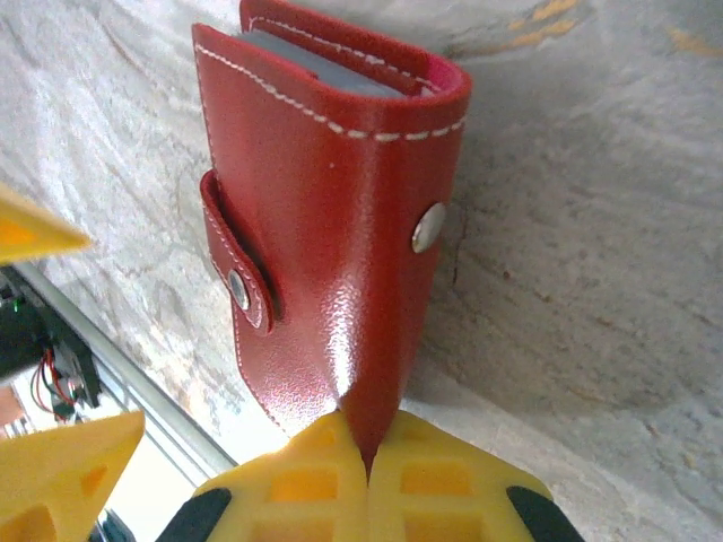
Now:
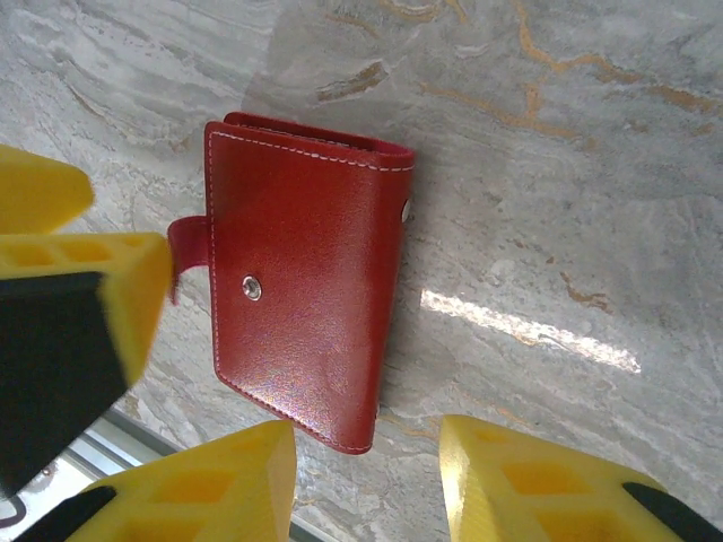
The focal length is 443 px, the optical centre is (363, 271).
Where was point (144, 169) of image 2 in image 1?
[189, 144]
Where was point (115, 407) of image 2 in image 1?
[169, 395]
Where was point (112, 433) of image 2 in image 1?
[168, 417]
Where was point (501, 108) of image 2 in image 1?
out of view
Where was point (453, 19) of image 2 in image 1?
out of view
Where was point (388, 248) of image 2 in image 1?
moved
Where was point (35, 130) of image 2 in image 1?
[77, 82]
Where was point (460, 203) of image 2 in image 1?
[706, 279]
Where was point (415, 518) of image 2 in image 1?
out of view
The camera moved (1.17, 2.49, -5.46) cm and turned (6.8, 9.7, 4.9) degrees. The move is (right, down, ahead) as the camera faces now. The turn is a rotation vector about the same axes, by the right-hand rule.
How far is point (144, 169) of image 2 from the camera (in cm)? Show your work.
In image 1: (189, 144)
Lens distortion: small
Corrected for the turn = (189, 144) rotated by (-6.8, -9.7, -4.9) degrees = (92, 210)
Parallax in x = 92 - 144 = -52 px
Pixels from centre = 92 - 363 = -271 px
Depth = (focal length * move right - pixels from centre * move ahead) / parallax = (443 * 1.17 - (-271) * (-5.46)) / (-52) = (518.31 - 1479.66) / (-52) = -961.35 / (-52) = 18.5 cm
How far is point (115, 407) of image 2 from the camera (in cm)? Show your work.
In image 1: (169, 395)
Lens distortion: small
Corrected for the turn = (169, 395) rotated by (-6.8, -9.7, -4.9) degrees = (75, 492)
Parallax in y = 492 - 407 = 85 px
Pixels from centre = 492 - 271 = 221 px
Depth = (focal length * move down - pixels from centre * move ahead) / parallax = (443 * 2.49 - 221 * (-5.46)) / 85 = (1103.07 - (-1206.66)) / 85 = 2309.73 / 85 = 27.2 cm
